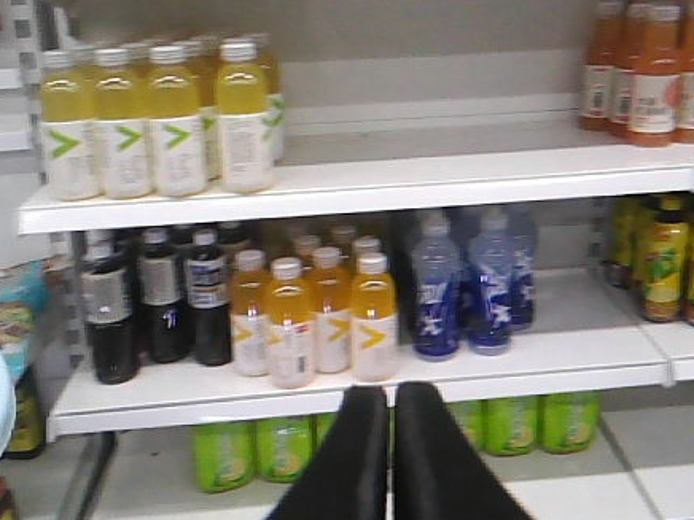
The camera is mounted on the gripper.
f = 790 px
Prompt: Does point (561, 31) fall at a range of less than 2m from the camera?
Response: Yes

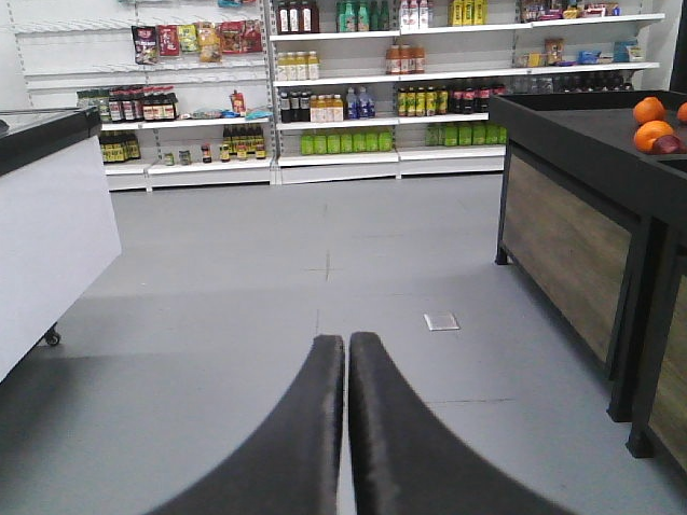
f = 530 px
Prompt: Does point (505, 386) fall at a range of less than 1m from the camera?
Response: No

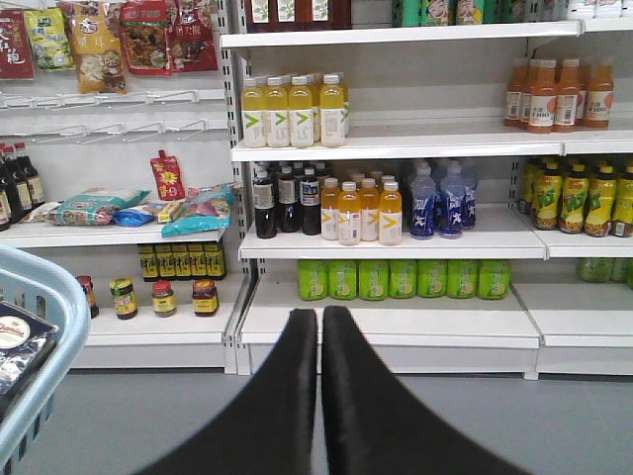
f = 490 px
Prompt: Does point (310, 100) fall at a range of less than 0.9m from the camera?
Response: No

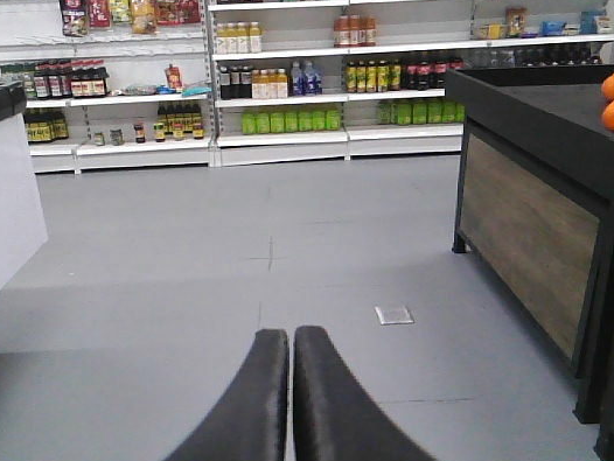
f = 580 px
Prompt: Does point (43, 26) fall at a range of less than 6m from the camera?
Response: Yes

